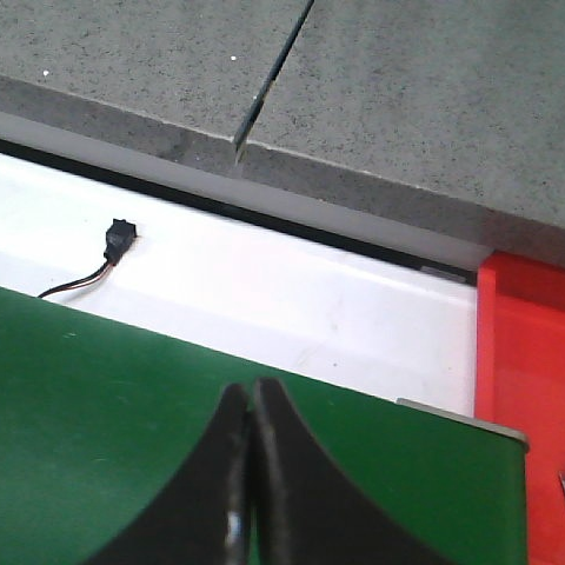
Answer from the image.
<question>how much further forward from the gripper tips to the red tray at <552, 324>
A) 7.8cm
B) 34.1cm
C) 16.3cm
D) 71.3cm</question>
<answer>B</answer>
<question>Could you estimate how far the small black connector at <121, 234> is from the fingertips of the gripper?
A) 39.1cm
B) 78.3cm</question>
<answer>A</answer>
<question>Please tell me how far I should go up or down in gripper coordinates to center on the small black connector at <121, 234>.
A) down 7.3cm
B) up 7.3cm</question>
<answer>A</answer>
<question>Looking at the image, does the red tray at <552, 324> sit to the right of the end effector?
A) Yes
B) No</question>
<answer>A</answer>
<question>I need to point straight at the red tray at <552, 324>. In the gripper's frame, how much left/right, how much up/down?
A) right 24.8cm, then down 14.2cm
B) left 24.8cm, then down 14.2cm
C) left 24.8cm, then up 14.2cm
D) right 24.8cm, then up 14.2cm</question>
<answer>A</answer>
